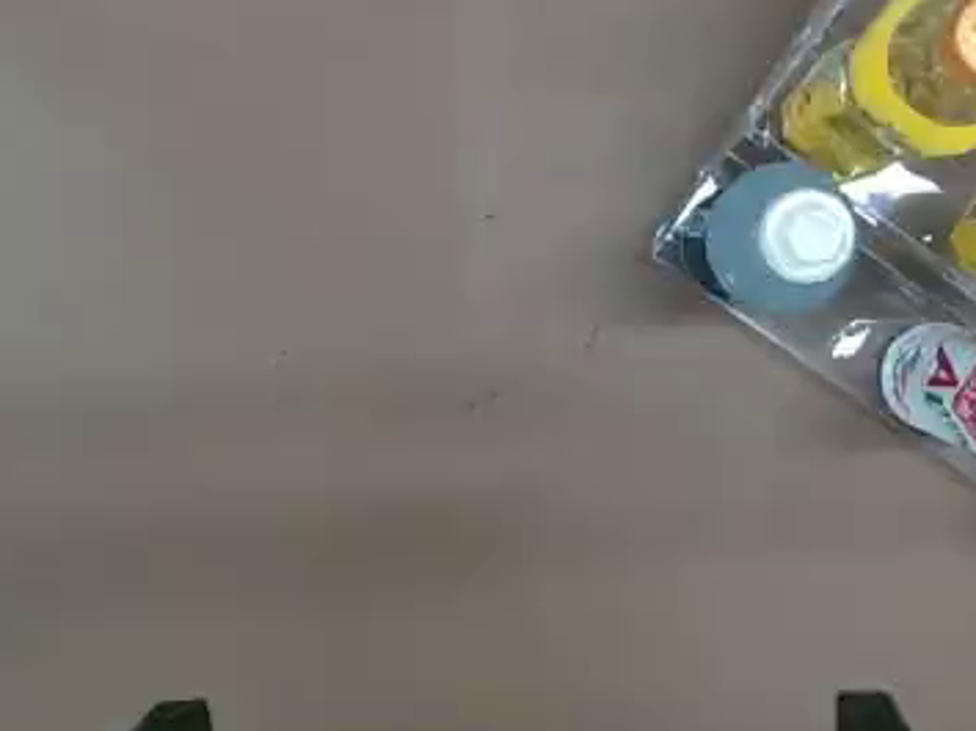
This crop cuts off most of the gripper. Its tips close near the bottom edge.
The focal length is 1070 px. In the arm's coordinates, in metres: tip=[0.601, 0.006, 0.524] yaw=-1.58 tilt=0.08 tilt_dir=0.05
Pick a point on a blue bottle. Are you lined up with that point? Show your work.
Blue bottle: at (781, 238)
Going straight down, the gripper lands at: (587, 384)
Error right in the image ~ 0.085 m
Error up in the image ~ 0.081 m
Image right, in the arm's axes = (cos(yaw), sin(yaw)) = (cos(-1.58), sin(-1.58)) = (-0.009, -1.000)
Image up, in the arm's axes = (-sin(yaw), cos(yaw)) = (1.000, -0.009)
Move = error right * image right + error up * image up = 0.085 * (-0.009, -1.000) + 0.081 * (1.000, -0.009) = (0.080, -0.086) m
Goal = tip + move = (0.601, 0.006) + (0.080, -0.086) = (0.681, -0.080) m
Length of the move = sqrt(0.080**2 + (-0.086)**2) = 0.117 m
Lined up (within 0.02 m)? 0.117 >= 0.02, so no
